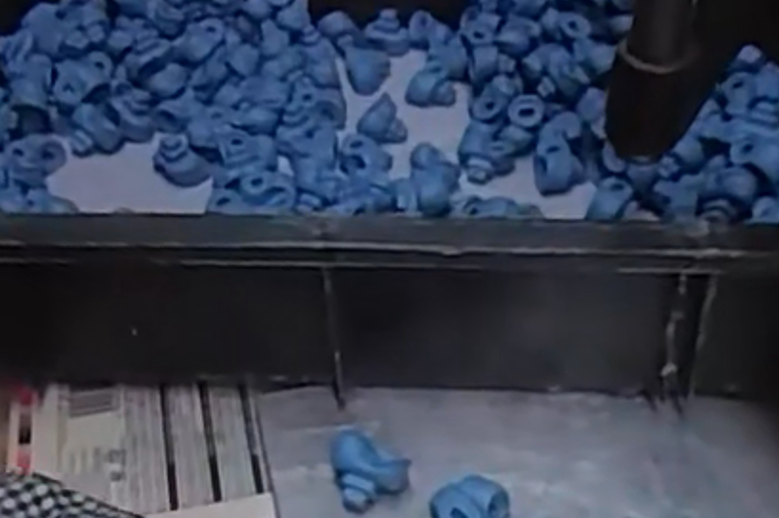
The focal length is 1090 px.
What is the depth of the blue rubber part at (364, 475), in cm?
39.0
